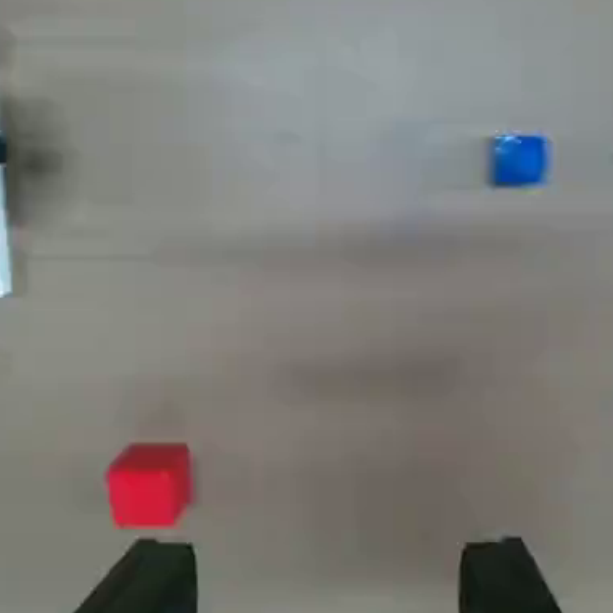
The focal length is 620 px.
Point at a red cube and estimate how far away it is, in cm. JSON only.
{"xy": [150, 477], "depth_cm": 46.6}
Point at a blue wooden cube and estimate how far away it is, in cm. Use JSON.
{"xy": [518, 155], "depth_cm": 41.3}
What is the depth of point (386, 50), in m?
0.42
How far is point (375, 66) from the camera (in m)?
0.43
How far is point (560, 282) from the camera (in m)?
0.47
